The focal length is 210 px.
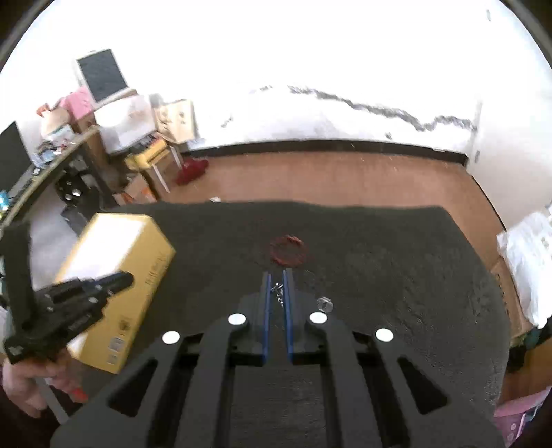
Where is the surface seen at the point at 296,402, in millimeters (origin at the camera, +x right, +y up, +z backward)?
(25, -231, -204)

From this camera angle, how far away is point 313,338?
7.1 cm

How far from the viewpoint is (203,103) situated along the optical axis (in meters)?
1.356

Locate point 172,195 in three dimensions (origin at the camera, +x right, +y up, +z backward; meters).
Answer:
(-0.783, 0.227, -1.431)

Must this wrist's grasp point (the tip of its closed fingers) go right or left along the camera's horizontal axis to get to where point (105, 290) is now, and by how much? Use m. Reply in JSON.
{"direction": "left", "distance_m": 0.171}

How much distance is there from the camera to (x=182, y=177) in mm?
1475

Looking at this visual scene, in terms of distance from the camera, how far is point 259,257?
1.249ft

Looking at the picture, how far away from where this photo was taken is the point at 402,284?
295mm

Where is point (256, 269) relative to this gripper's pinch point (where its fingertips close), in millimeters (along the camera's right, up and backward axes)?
(-38, -40, -234)

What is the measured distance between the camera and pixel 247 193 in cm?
129.2

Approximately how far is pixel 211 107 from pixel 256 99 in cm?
36.5

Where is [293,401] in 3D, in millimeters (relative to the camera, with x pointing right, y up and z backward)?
(21, -230, -206)

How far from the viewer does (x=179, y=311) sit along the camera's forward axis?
0.321 m

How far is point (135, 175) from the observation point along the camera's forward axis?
119.1 cm

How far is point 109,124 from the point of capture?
0.933 m

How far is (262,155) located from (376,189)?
0.893 meters

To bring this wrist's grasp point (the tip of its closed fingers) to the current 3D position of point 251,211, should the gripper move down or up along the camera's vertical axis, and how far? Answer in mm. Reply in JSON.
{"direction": "up", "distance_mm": 70}

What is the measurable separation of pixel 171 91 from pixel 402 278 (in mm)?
1846

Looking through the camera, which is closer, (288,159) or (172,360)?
(172,360)

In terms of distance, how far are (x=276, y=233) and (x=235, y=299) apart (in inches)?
6.02

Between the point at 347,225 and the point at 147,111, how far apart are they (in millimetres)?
1626

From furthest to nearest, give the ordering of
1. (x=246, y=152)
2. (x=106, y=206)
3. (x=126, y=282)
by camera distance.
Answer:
(x=246, y=152) > (x=106, y=206) > (x=126, y=282)

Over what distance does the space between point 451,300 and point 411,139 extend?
1.430 metres

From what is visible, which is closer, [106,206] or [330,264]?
[330,264]

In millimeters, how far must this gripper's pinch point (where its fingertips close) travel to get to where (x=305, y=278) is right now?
219

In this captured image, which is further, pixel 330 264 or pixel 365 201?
pixel 365 201

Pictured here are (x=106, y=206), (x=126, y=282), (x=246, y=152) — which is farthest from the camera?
(x=246, y=152)
